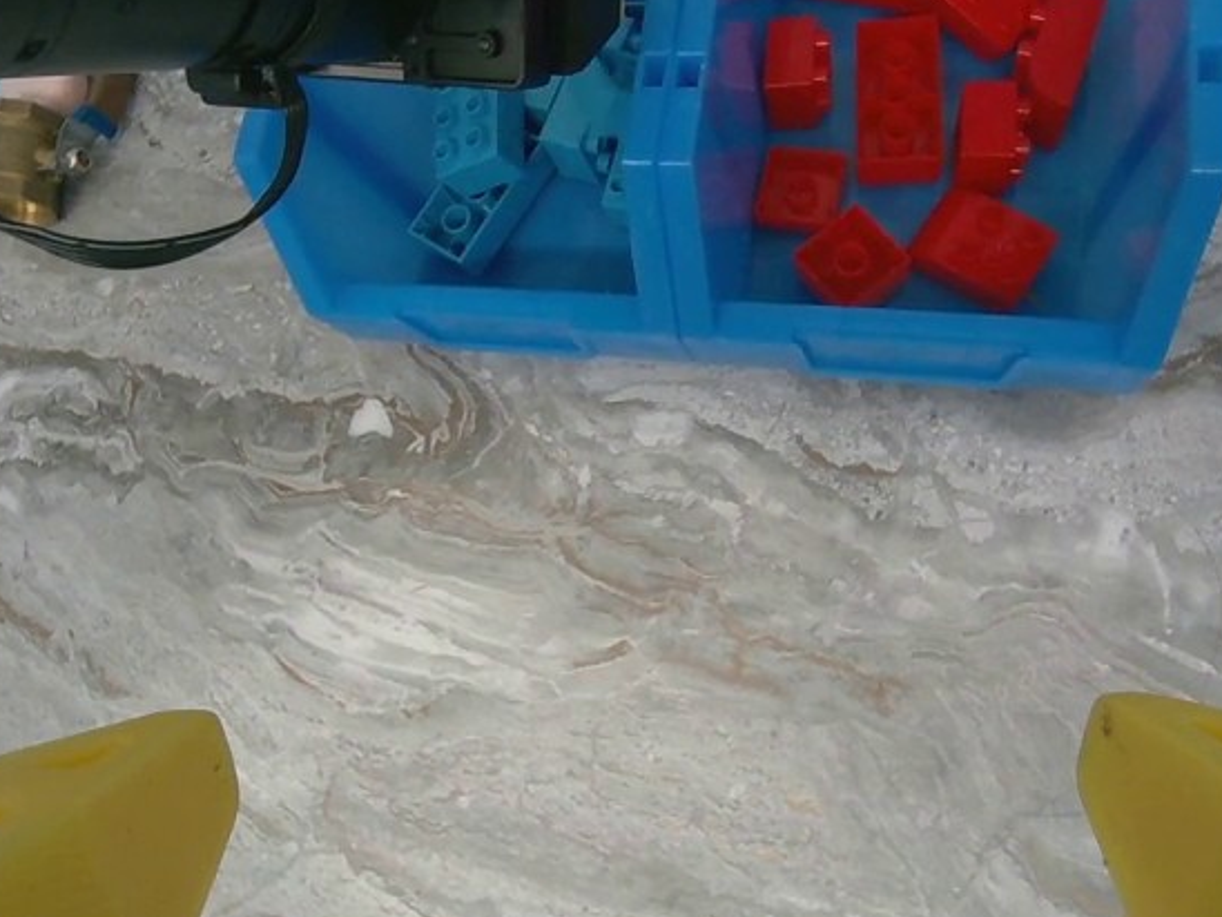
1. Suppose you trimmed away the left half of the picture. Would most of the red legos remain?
Yes
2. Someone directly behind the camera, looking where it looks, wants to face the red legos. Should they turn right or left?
Right
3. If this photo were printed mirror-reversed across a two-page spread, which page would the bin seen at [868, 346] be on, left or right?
Left
